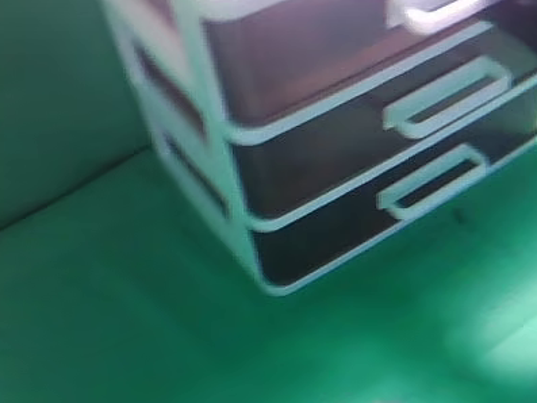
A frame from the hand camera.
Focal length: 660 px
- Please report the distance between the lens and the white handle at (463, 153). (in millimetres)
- 586 mm
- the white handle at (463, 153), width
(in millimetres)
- 35 mm
